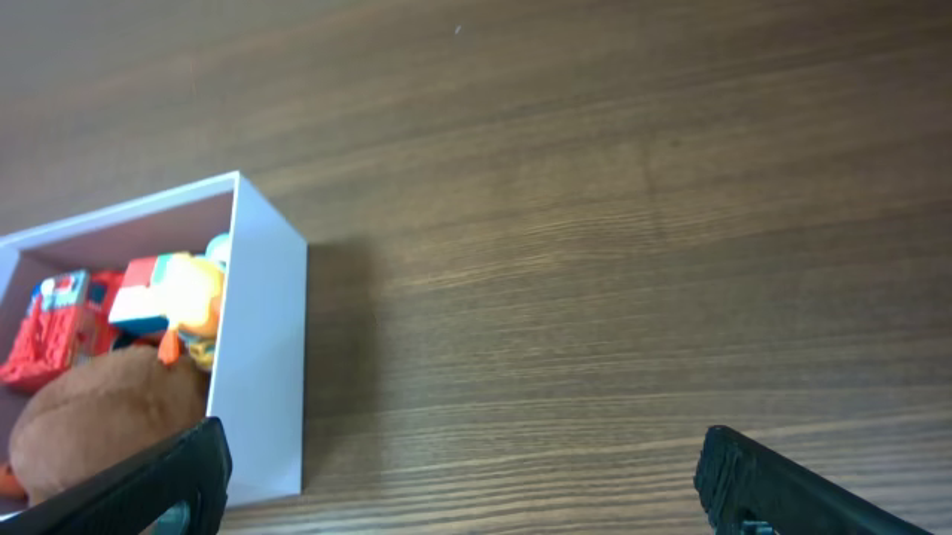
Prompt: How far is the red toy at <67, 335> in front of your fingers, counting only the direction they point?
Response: 18.9 cm ahead.

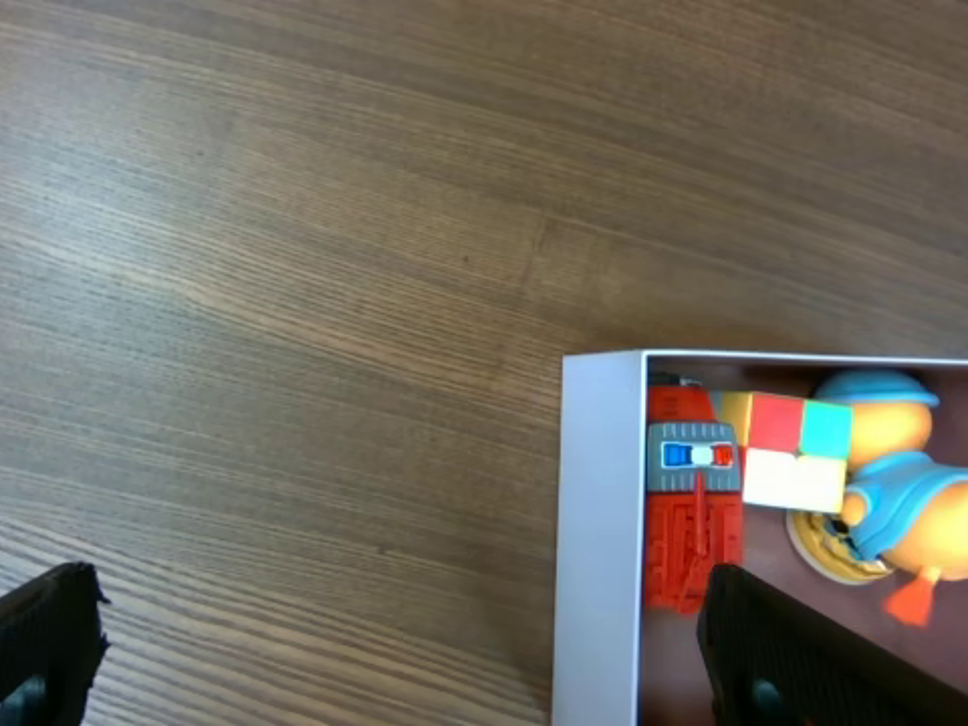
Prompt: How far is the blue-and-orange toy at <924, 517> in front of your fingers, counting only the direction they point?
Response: 15.2 cm ahead.

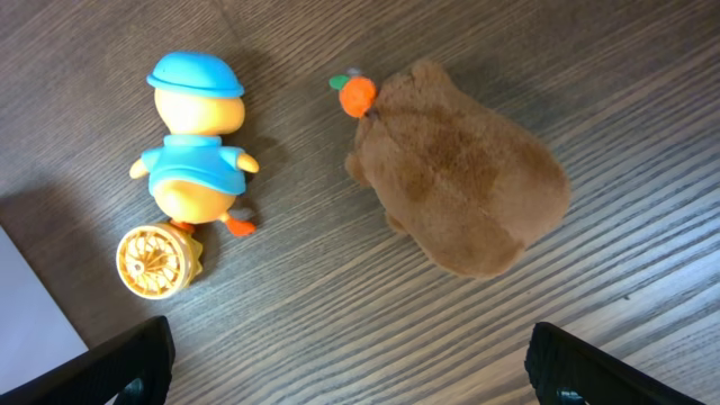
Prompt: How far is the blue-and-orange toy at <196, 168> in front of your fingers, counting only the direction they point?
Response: 12.6 cm ahead.

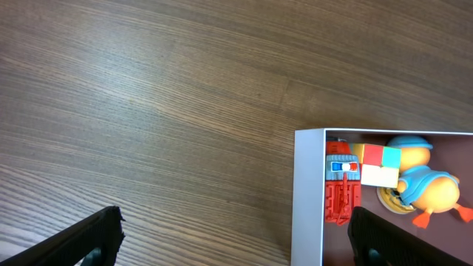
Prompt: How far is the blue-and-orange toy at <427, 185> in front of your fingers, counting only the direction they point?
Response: 15.4 cm ahead.

